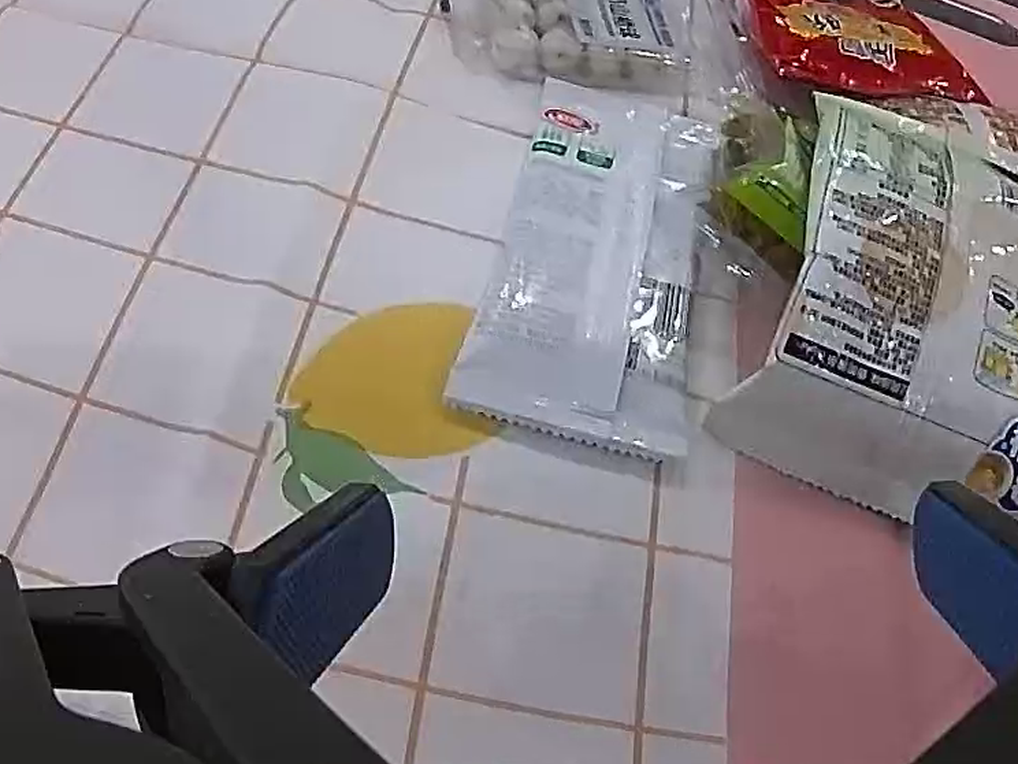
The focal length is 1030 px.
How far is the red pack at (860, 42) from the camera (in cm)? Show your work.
Real span ≈ 9.7 cm
Endpoints: (734, 1), (972, 79)
Span in the image = sqrt((972 - 734)^2 + (79 - 1)^2) = 250 px
Distance = focal length * real span / span in the image = 1030 * 9.7 / 250 = 40.0 cm
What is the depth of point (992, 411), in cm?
26.8
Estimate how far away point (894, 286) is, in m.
0.27
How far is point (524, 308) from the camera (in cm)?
27.6
